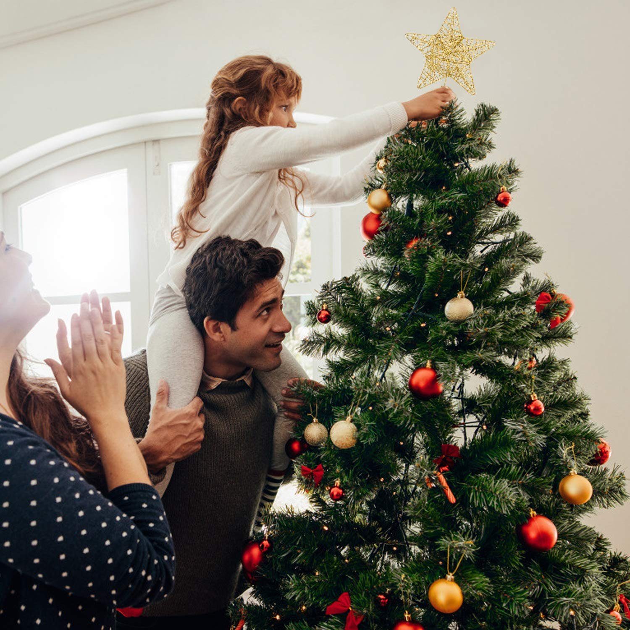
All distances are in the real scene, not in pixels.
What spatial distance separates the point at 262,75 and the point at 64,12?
1422mm

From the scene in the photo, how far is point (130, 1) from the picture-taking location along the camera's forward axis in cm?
226

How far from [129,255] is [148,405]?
1.28 m

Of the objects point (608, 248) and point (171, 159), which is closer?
point (608, 248)

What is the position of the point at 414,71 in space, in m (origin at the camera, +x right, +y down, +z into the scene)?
(0.34, -0.83, 1.92)

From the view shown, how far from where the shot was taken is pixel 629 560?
1251mm

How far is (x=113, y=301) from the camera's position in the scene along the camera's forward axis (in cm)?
258

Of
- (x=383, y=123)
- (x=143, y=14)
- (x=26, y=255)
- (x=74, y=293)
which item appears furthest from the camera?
(x=74, y=293)

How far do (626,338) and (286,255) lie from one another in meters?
1.07

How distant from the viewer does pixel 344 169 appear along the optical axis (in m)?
2.07

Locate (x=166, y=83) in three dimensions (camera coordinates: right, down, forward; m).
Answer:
(-0.59, -0.92, 2.25)

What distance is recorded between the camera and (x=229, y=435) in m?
1.39

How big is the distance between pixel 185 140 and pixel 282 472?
1557 millimetres

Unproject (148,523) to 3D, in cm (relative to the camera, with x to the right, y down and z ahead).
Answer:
(-25, 31, 85)

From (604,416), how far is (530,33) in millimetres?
1228

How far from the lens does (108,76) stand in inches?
92.2

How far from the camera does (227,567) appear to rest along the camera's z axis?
1.41 meters

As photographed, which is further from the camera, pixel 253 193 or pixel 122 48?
pixel 122 48

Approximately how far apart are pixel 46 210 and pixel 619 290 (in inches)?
97.9

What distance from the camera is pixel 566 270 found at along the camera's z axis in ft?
5.85

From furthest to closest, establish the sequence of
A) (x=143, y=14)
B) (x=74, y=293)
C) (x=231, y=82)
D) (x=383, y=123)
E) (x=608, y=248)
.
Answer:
(x=74, y=293)
(x=143, y=14)
(x=608, y=248)
(x=231, y=82)
(x=383, y=123)

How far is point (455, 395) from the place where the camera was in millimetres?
1214
